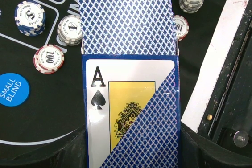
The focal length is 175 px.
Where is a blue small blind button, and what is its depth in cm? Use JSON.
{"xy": [14, 88], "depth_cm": 26.0}
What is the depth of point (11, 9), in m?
0.261
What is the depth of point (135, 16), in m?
0.113
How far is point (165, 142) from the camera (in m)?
0.115
